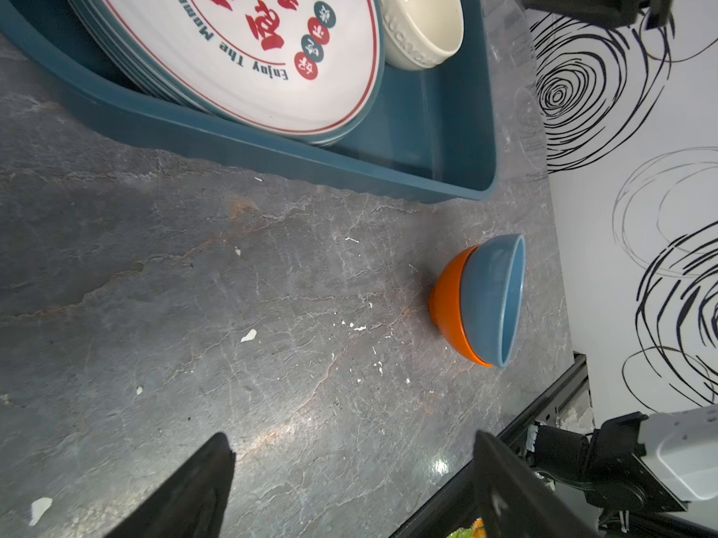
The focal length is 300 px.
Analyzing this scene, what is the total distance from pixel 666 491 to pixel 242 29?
1.747 feet

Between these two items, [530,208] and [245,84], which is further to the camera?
[530,208]

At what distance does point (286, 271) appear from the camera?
0.226 meters

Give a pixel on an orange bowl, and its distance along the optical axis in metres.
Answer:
(449, 303), 0.278 metres

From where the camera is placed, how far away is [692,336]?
525 mm

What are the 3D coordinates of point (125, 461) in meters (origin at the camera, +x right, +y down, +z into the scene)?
(-0.123, 0.095, 0.155)

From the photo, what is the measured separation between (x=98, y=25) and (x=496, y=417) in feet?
1.595

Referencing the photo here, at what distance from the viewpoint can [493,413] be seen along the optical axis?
1.280 ft

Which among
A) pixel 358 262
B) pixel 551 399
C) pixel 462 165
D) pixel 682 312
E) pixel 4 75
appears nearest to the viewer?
pixel 4 75

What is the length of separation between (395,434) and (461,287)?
0.141m

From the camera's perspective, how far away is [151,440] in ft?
0.534

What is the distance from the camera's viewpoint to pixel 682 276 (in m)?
0.528

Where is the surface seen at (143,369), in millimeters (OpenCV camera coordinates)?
(-120, 52, 164)

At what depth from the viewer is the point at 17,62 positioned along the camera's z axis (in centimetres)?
14.6

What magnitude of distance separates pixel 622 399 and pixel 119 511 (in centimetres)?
79.7

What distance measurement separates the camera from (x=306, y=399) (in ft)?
0.737

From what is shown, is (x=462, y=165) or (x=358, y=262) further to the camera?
(x=462, y=165)

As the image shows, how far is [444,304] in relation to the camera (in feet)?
0.943
